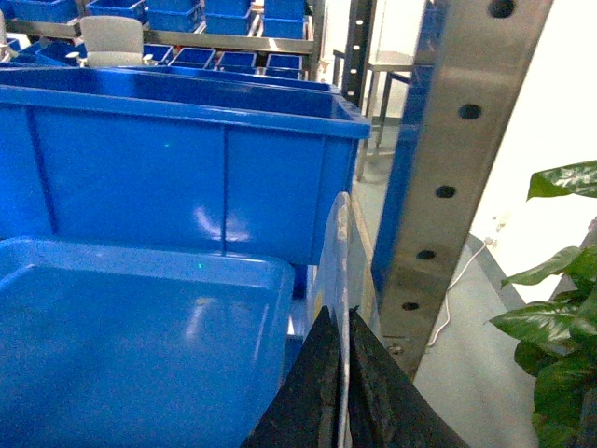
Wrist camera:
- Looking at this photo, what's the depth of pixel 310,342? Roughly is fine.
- 0.08 m
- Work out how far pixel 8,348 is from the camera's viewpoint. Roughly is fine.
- 0.30 m
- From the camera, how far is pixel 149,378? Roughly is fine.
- 0.29 m
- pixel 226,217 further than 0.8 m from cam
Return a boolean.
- false
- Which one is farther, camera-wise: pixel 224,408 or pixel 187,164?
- pixel 187,164
